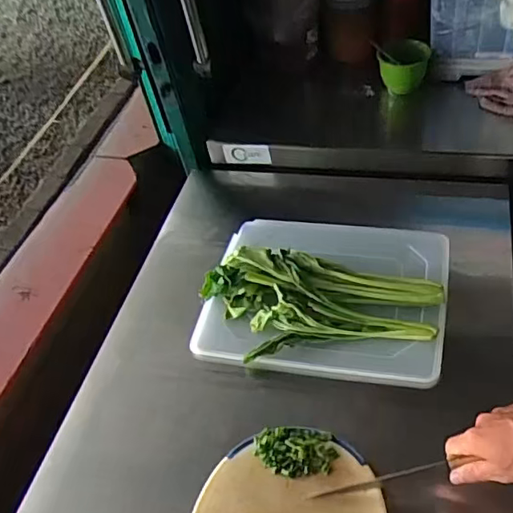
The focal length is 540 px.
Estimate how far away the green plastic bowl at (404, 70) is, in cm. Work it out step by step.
Opposite edges: (404, 39), (404, 95)
Real span ≈ 11.2 cm
Apparent span = 95 - 39 = 56 px
Distance = focal length · real span / apparent span = 540 · 11.2 / 56 = 108.0 cm
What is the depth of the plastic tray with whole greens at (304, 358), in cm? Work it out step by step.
Opposite edges: (202, 301), (446, 323)
Real span ≈ 36.6 cm
Apparent span = √((446 - 202)² + (323 - 301)²) = 245 px
Distance = focal length · real span / apparent span = 540 · 36.6 / 245 = 80.7 cm
